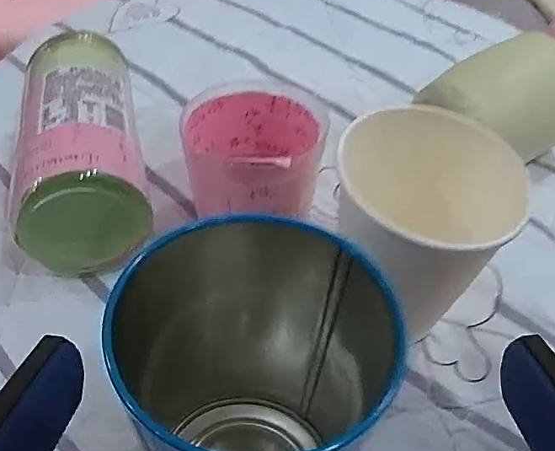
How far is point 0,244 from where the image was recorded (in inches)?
9.65

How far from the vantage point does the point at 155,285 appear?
0.125m

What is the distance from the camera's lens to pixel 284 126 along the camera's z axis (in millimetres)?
249

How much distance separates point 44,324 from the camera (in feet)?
0.712

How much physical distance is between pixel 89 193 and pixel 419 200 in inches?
5.59

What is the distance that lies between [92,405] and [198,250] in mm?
110

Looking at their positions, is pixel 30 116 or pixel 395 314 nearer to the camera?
pixel 395 314

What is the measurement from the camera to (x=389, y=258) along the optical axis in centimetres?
16.8

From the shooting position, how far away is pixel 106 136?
0.722ft

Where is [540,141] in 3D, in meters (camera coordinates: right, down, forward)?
(0.156, -0.048, 0.278)

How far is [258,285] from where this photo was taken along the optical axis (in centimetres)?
14.3

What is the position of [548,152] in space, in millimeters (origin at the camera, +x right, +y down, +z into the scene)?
(186, -48, 320)

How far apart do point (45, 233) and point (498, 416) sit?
0.694ft

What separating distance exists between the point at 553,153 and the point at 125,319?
1.027ft

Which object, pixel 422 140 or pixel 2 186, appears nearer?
pixel 422 140

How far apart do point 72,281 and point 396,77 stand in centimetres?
26.7

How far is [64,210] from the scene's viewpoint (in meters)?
0.207

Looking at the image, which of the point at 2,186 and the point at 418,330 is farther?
the point at 2,186

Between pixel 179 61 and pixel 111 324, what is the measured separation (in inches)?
11.79

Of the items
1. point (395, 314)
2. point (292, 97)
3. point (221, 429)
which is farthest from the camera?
point (292, 97)

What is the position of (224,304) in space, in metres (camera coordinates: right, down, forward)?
(-0.015, 0.023, 0.147)

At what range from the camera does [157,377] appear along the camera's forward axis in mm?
144

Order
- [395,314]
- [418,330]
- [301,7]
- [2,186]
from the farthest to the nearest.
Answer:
[301,7] > [2,186] > [418,330] > [395,314]
